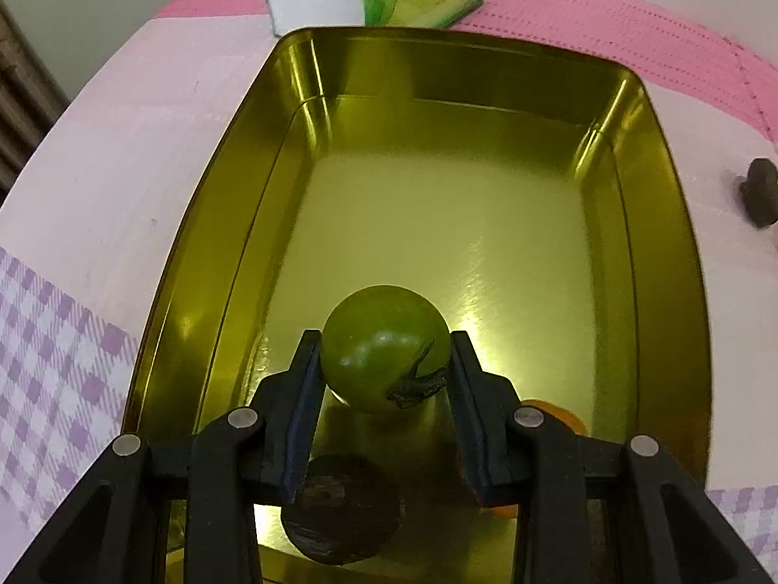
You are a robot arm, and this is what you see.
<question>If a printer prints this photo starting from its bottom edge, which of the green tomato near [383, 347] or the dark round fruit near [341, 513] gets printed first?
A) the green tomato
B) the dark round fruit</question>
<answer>B)</answer>
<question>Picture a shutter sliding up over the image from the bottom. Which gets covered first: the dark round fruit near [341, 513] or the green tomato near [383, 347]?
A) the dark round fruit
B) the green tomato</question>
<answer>A)</answer>
